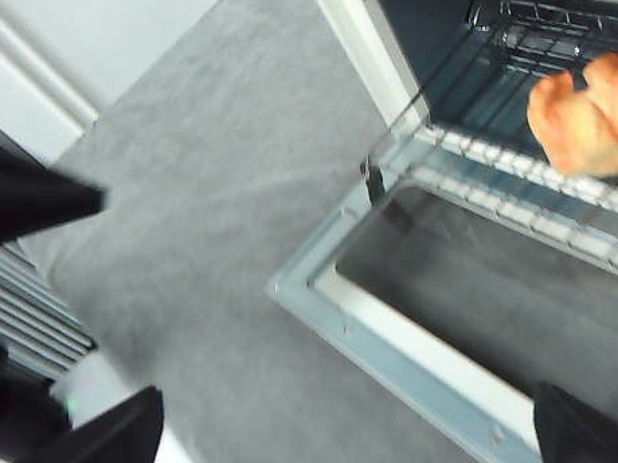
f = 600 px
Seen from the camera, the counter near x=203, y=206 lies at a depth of 60.6 cm.
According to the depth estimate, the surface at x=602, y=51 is 40.2 cm from the camera.
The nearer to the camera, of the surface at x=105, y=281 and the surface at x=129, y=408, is the surface at x=129, y=408.
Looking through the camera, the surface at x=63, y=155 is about 81.1 cm away.
